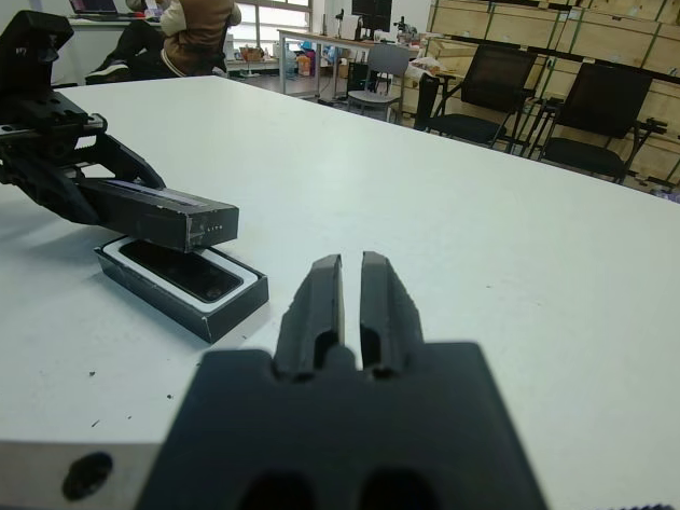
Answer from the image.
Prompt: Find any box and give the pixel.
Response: [199, 303]

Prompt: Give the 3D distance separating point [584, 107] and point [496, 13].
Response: Roughly 1057 mm.

